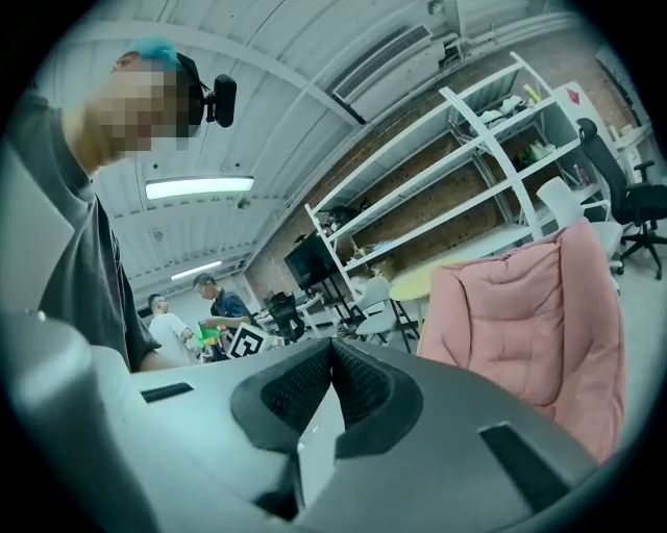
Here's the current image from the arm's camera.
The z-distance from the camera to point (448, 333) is 47 cm.
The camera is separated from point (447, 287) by 54 cm.
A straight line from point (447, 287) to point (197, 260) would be 455 cm long.
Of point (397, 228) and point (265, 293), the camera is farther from point (265, 293).
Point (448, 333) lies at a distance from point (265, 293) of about 511 cm.
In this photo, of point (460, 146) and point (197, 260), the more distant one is point (197, 260).
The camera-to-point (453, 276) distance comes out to 55 cm.
